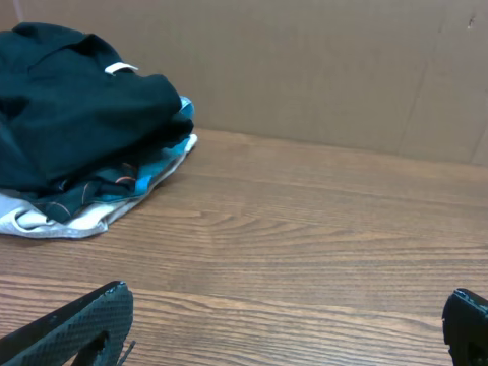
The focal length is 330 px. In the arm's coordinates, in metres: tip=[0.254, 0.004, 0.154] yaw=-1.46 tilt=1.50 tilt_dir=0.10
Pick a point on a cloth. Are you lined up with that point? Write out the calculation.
Cloth: at (76, 118)
Spot straight below the gripper: below the image
Gap right in the image ≈ -0.194 m
Gap up in the image ≈ 0.230 m
Image right, in the arm's axes = (cos(yaw), sin(yaw)) = (cos(-1.46), sin(-1.46)) = (0.111, -0.994)
Image up, in the arm's axes = (-sin(yaw), cos(yaw)) = (0.994, 0.111)
Move = gap right × image right + gap up × image up = -0.194 × (0.111, -0.994) + 0.230 × (0.994, 0.111) = (0.207, 0.218) m
Target = tip + move = (0.254, 0.004) + (0.207, 0.218) = (0.461, 0.222) m
Distance to move = √(0.207² + 0.218²) = 0.301 m
Lined up (within 0.02 m)? 0.301 ≥ 0.02, so no
